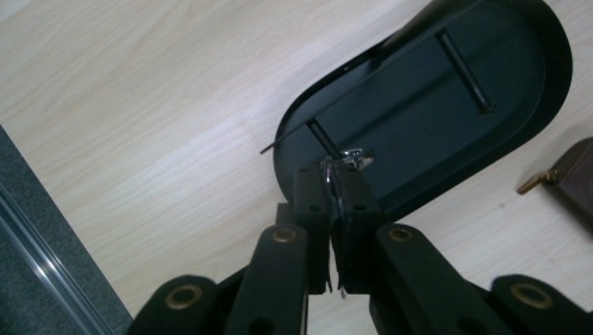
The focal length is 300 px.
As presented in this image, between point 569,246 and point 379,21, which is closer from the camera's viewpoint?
point 379,21

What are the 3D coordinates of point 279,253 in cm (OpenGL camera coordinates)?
(-0.4, -1.9, -6.6)

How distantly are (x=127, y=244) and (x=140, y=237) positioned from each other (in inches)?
0.67

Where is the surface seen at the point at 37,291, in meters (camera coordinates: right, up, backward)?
(-0.921, -0.438, -1.069)

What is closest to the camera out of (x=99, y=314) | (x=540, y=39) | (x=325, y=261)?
(x=325, y=261)

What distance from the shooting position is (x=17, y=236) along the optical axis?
1.045m

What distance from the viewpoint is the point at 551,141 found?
0.308 metres

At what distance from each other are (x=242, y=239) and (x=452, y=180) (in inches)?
8.87

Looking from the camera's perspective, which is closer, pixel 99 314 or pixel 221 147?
pixel 221 147

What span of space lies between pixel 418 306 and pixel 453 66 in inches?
12.15

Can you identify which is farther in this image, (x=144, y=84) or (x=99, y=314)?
(x=99, y=314)

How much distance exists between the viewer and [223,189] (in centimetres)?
31.7

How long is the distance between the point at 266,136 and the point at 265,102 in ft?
0.111

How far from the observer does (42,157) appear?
0.318 metres

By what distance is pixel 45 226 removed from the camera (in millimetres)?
1036

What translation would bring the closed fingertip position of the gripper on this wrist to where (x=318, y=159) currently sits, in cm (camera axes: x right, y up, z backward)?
(1.3, 1.6, -20.0)

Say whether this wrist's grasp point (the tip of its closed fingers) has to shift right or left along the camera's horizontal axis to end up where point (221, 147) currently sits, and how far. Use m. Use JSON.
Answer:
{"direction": "left", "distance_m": 0.087}

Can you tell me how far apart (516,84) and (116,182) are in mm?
421

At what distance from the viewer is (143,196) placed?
0.319 meters

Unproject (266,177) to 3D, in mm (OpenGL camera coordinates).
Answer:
(-31, -11, -315)

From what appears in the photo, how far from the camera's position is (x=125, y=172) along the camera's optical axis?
317 mm

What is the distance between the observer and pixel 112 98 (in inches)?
12.13

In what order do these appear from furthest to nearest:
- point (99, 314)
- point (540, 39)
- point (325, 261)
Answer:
point (99, 314) > point (540, 39) > point (325, 261)

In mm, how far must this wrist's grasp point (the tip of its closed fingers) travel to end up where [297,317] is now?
67

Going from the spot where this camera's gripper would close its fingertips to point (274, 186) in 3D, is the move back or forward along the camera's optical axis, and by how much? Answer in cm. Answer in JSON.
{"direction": "forward", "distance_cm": 20.2}

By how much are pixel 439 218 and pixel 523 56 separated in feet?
0.592

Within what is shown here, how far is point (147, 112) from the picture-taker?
310 mm
